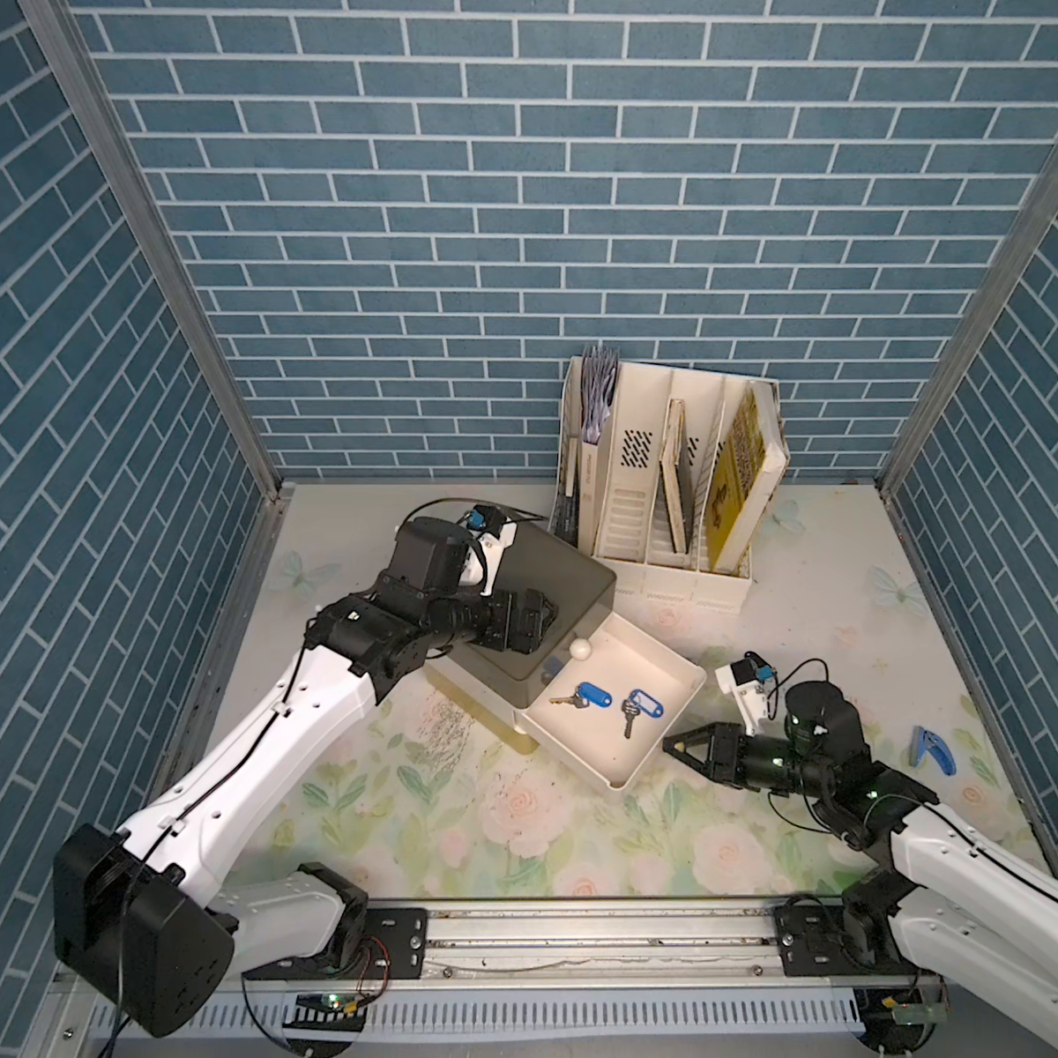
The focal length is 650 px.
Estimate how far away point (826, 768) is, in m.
0.645
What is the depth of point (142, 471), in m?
0.889
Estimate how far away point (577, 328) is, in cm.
102.5
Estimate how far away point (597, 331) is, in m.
1.026
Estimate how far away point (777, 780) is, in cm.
70.4
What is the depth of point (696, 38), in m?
0.733
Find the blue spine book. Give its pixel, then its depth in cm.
(596, 407), 90.1 cm
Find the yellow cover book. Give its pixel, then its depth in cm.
(748, 434), 97.4 cm
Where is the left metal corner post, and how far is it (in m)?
(55, 24), 0.703 m
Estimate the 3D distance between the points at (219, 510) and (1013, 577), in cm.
125.1
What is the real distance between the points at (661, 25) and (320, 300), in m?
0.585
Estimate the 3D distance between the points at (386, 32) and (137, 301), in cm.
47.7
